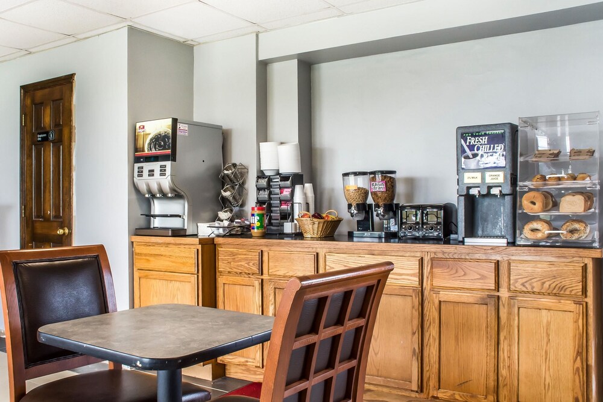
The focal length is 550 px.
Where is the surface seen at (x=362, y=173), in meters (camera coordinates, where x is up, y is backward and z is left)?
(0.19, -3.93, -0.43)

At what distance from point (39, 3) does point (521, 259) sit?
3480 millimetres

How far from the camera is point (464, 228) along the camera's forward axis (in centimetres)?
329

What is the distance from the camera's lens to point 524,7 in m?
3.38

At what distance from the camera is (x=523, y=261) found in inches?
116

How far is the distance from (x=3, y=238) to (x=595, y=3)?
17.3 ft

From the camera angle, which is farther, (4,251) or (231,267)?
(231,267)

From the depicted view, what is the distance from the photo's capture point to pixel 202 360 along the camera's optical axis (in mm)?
1583

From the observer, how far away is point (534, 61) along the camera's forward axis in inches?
144

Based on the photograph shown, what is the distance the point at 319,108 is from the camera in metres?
4.58

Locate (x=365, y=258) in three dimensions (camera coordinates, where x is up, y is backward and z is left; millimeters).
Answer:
(-351, -3391, -389)

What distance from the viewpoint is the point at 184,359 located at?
1.53 metres

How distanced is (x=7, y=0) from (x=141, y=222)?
1803 mm

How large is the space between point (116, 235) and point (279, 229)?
1294 millimetres

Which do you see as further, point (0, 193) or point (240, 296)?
point (0, 193)

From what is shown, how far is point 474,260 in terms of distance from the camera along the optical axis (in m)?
3.07

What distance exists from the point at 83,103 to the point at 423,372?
340 centimetres

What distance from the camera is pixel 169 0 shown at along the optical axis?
12.2 feet

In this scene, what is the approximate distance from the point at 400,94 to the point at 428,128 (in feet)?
1.15

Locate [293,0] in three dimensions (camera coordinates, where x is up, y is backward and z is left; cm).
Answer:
(135, -373, 5)

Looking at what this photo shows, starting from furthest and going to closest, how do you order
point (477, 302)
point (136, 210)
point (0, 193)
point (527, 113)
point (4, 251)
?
point (0, 193) > point (136, 210) > point (527, 113) > point (477, 302) > point (4, 251)

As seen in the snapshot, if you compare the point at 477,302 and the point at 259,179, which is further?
the point at 259,179

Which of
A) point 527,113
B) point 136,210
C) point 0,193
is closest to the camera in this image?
point 527,113
